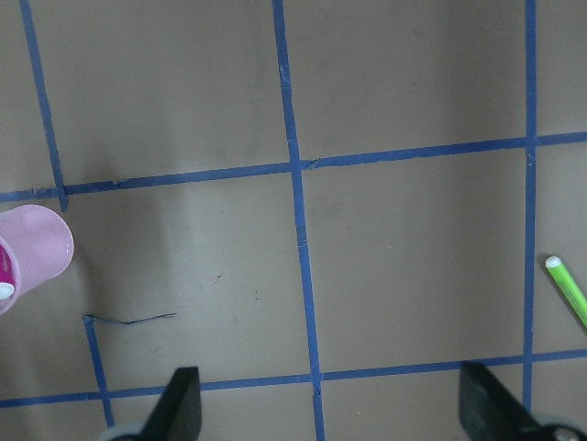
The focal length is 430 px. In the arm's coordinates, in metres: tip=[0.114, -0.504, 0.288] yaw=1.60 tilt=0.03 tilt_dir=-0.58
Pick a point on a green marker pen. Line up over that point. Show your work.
Green marker pen: pixel (555, 265)
Where the gripper would land: (312, 236)
Offset right in the image: about 0.249 m
Offset up in the image: about -0.034 m
Image right, in the arm's axes = (cos(yaw), sin(yaw)) = (cos(1.60), sin(1.60)) = (-0.029, 1.000)
Image up, in the arm's axes = (-sin(yaw), cos(yaw)) = (-1.000, -0.029)
Move = offset right * image right + offset up * image up = 0.249 * (-0.029, 1.000) + (-0.034) * (-1.000, -0.029) = (0.027, 0.250) m
Goal = tip + move = (0.114, -0.504) + (0.027, 0.250) = (0.141, -0.254) m
Distance to move = sqrt(0.027^2 + 0.250^2) = 0.251 m
Already lined up (within 0.02 m)? 0.251 >= 0.02, so no
